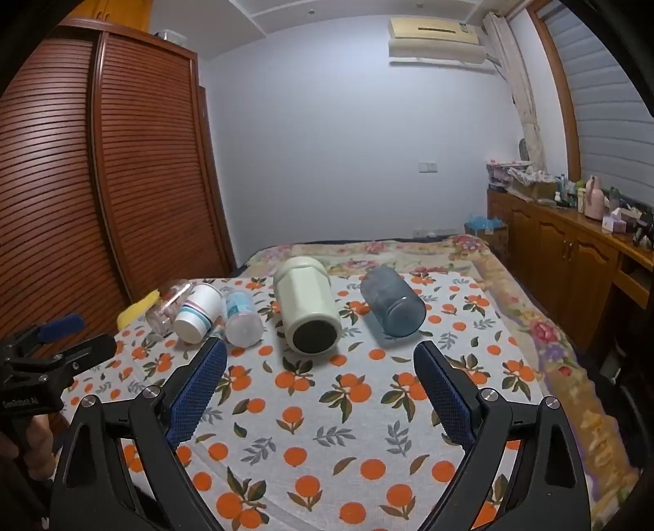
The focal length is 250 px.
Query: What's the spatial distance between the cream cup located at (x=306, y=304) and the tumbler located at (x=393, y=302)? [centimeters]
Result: 10.5 cm
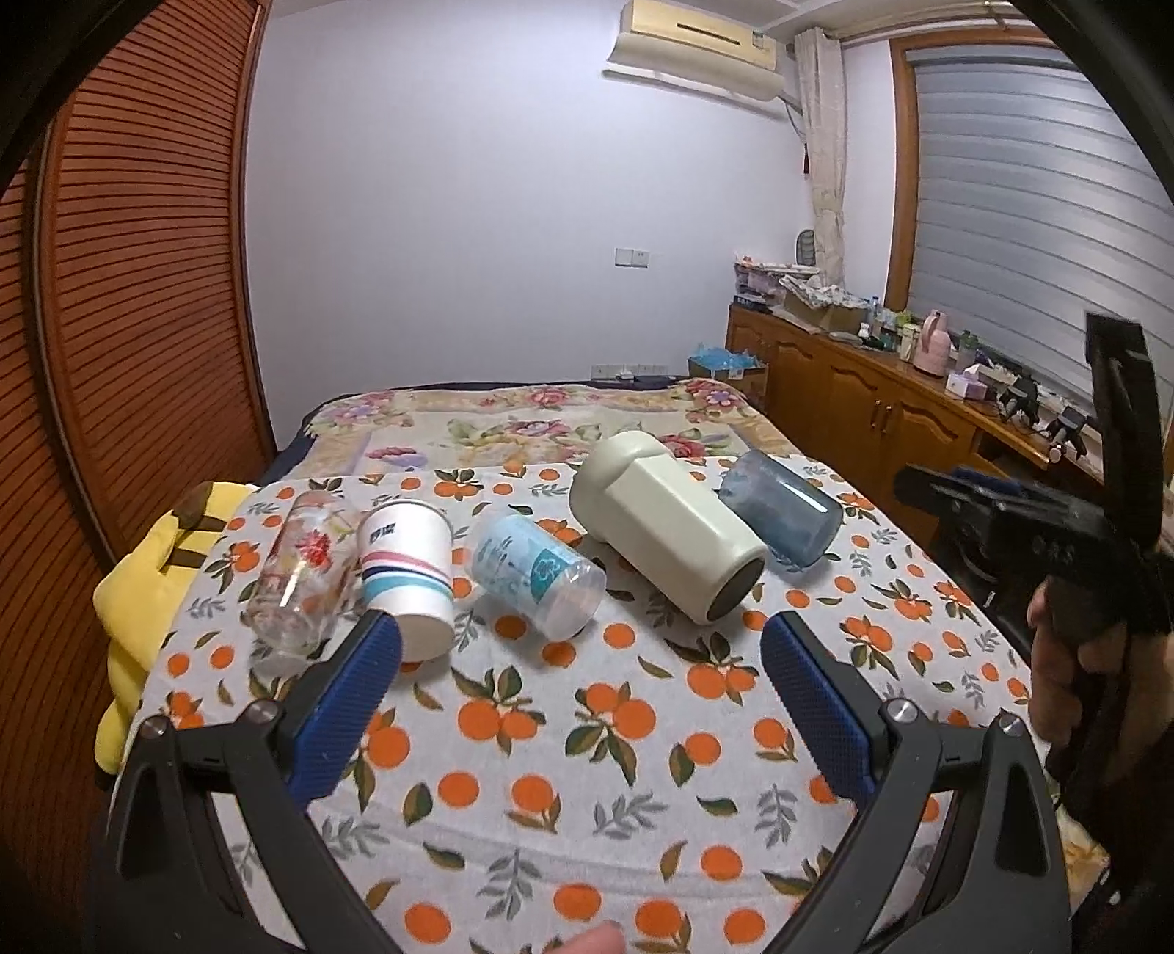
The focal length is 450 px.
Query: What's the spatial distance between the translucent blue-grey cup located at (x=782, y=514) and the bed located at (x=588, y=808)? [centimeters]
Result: 26.1 cm
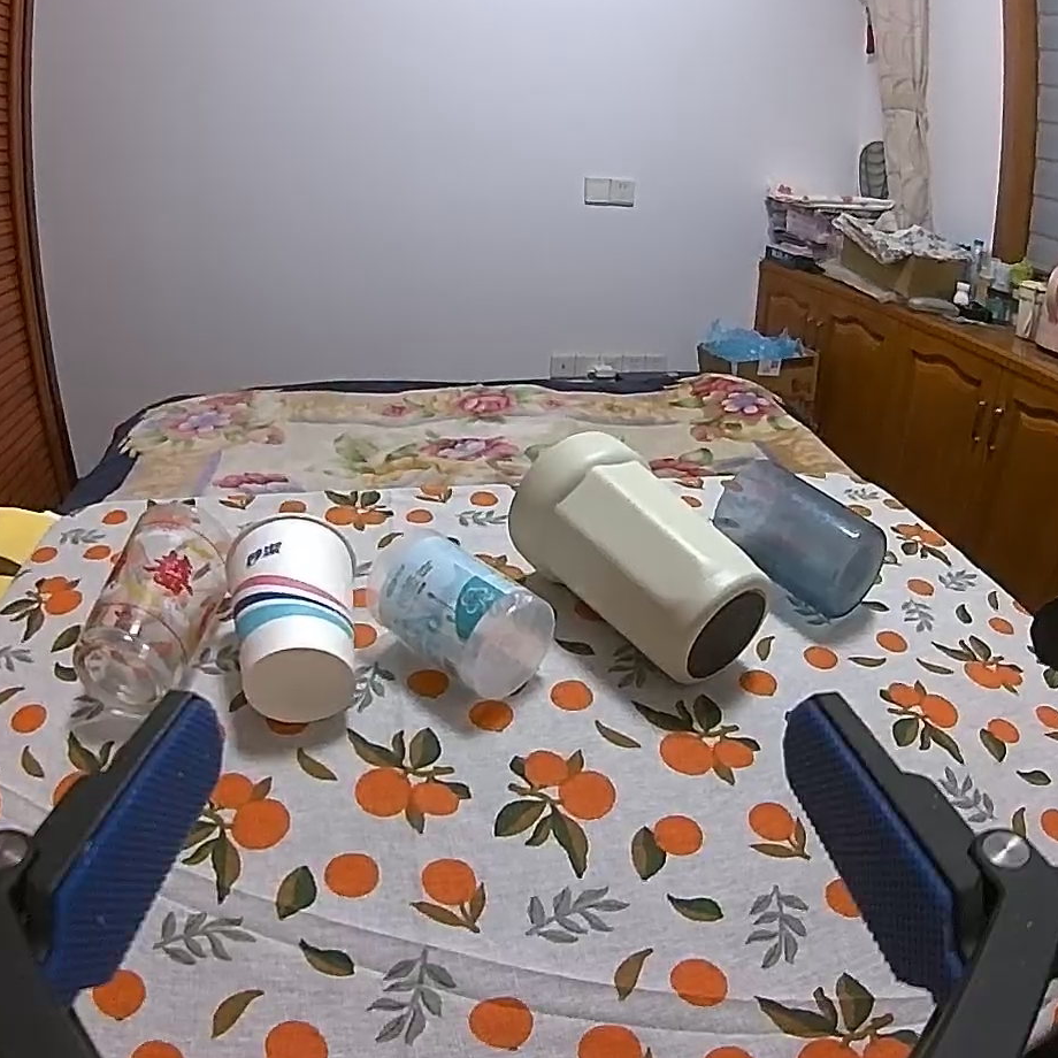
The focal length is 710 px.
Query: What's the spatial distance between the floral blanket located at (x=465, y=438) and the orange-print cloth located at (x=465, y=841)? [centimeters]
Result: 107.9 cm
